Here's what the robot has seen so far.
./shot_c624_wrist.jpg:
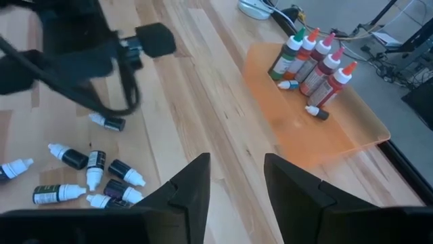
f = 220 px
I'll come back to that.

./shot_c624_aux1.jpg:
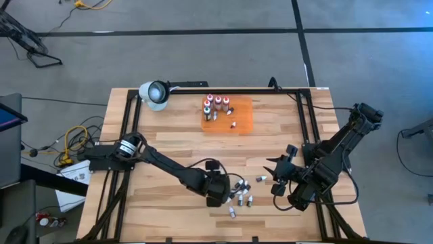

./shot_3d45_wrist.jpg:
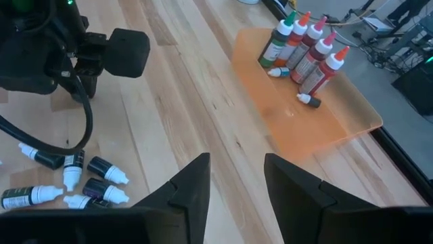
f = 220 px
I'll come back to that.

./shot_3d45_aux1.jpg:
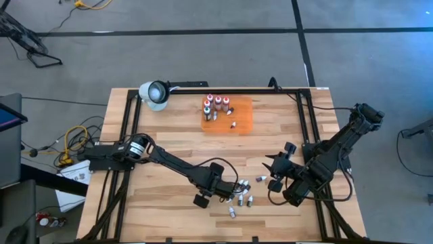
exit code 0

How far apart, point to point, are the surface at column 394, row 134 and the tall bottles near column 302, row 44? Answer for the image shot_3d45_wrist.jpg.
1977mm
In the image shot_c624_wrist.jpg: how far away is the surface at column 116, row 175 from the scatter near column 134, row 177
22mm
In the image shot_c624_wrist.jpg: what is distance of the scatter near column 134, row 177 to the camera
272mm
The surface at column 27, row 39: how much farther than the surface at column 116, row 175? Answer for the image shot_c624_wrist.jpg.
93mm
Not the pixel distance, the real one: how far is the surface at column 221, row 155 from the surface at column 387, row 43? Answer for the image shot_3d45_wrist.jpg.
3283mm
